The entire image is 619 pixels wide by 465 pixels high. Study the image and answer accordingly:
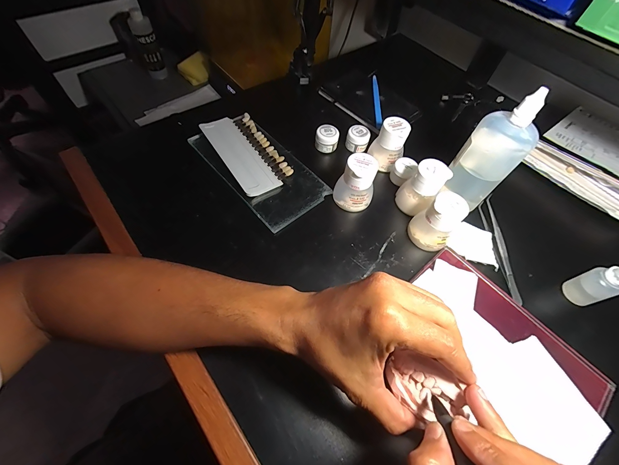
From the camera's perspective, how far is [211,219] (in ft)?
1.110

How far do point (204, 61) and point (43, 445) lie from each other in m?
1.220

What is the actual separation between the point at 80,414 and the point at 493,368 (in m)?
1.179

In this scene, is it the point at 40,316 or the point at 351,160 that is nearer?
the point at 40,316

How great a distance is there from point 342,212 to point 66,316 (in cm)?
29.3

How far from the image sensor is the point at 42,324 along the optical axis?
0.735ft

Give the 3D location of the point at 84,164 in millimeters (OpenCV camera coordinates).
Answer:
(-293, -88, 364)

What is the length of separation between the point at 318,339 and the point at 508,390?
0.689 feet

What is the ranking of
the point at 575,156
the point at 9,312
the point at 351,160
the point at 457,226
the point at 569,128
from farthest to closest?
the point at 569,128
the point at 575,156
the point at 457,226
the point at 351,160
the point at 9,312

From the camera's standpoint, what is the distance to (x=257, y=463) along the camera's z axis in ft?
0.735

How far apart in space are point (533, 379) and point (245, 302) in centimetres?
28.0

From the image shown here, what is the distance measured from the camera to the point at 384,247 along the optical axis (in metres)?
0.343

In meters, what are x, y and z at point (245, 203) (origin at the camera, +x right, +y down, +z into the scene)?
(-0.081, -0.037, 0.354)

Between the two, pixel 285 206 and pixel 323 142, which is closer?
pixel 285 206

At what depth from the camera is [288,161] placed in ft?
1.278

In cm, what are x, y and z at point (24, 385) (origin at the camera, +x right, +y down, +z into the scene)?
(-83.3, 44.8, 81.9)

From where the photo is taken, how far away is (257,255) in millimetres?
321

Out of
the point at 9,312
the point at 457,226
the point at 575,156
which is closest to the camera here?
the point at 9,312

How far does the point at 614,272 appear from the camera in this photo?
287 millimetres

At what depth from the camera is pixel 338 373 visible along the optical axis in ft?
0.651

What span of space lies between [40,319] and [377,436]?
293 mm

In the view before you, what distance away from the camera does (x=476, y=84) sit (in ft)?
1.818

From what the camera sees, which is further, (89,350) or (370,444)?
(89,350)
